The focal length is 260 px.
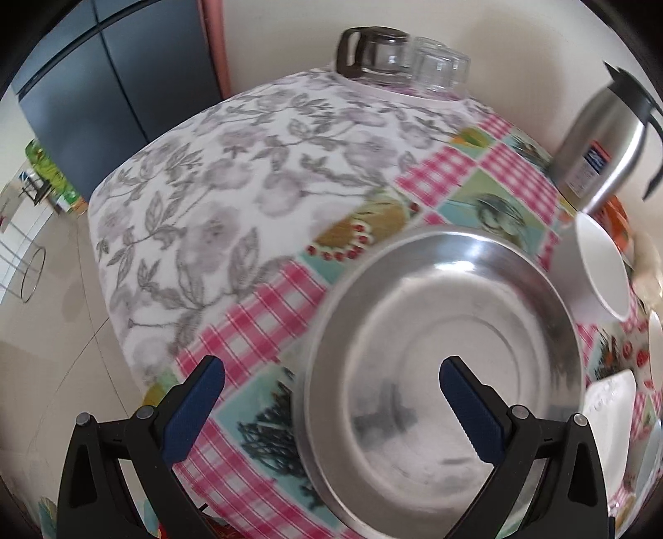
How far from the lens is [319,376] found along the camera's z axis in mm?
142

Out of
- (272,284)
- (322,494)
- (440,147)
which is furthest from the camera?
(440,147)

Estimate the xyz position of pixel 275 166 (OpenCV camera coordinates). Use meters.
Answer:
(-0.058, -0.124, 0.242)

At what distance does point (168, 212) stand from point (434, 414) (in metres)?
0.302

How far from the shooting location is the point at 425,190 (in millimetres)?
230

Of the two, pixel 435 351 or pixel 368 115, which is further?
pixel 368 115

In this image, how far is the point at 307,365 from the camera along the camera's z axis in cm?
13.4

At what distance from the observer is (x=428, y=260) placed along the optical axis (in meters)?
0.181

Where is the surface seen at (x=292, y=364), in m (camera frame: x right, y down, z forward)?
(-0.025, 0.052, 0.160)

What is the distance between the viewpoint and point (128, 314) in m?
0.176

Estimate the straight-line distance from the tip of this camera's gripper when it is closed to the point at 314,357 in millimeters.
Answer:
11

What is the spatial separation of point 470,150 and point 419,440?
0.334 m

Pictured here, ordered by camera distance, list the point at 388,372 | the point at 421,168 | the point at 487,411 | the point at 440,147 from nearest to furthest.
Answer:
1. the point at 487,411
2. the point at 388,372
3. the point at 421,168
4. the point at 440,147

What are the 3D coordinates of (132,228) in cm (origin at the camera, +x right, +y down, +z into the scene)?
(-21.9, -6.3, 21.4)

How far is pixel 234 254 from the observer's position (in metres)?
0.198

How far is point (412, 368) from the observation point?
0.534 ft

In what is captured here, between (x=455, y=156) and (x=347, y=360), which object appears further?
(x=455, y=156)

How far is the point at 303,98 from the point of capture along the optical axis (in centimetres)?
31.4

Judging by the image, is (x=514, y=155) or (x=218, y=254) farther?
(x=514, y=155)

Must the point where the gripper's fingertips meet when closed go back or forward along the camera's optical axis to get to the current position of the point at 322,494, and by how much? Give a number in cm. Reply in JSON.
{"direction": "back", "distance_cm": 2.7}

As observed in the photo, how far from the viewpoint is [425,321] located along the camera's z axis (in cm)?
17.6

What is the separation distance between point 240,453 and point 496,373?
0.638ft

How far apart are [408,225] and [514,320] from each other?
5.00 inches

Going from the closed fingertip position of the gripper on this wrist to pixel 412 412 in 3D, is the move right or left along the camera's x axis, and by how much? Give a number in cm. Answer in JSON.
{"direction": "right", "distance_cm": 5.5}

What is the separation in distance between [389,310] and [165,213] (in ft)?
0.789

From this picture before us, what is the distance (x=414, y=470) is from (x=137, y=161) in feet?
1.604

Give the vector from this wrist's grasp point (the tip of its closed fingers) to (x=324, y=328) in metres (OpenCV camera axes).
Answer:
(-0.003, -0.010, 0.011)
